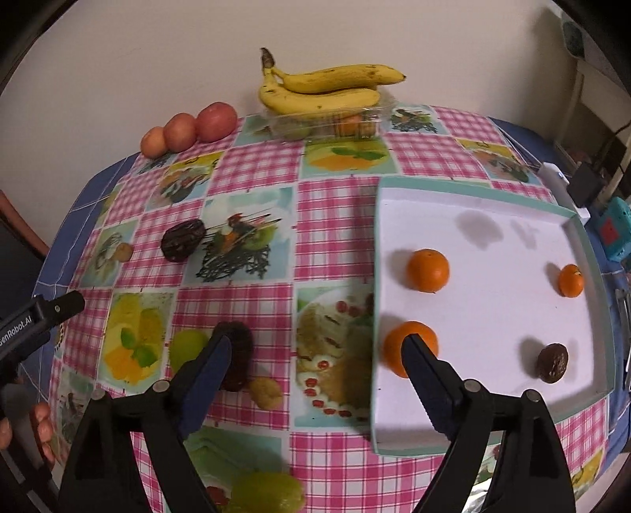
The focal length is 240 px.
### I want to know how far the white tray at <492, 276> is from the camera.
18cm.

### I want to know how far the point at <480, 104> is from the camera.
32cm.

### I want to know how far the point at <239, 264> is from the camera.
23cm.

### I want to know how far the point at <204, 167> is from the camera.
32cm.

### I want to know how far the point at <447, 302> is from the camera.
18cm.

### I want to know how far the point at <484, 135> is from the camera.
30cm.

